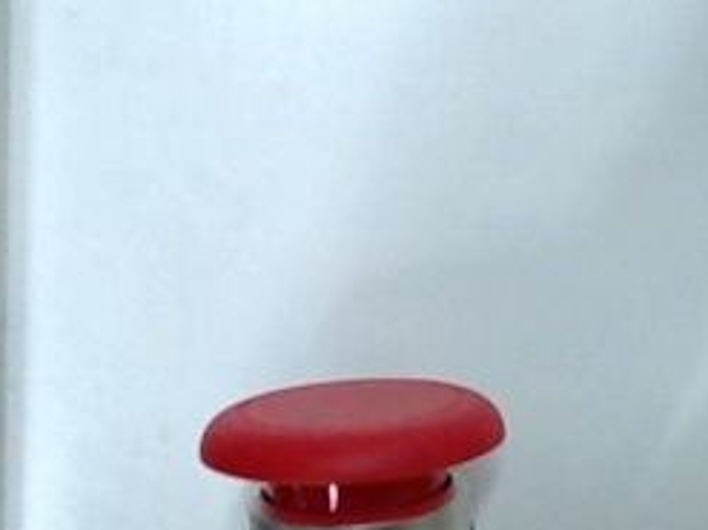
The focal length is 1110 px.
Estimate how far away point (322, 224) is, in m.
0.240
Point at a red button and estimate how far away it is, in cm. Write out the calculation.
Position in the image: (339, 451)
Opposite edges: (205, 462), (499, 441)
Size in pixels = √((499 − 205)² + (462 − 441)²) = 295 px
Real size ≈ 3.8 cm
Distance = focal length × real size / size in pixels = 1110 × 3.8 / 295 = 14.3 cm
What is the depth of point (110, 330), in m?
0.247
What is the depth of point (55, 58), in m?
0.236
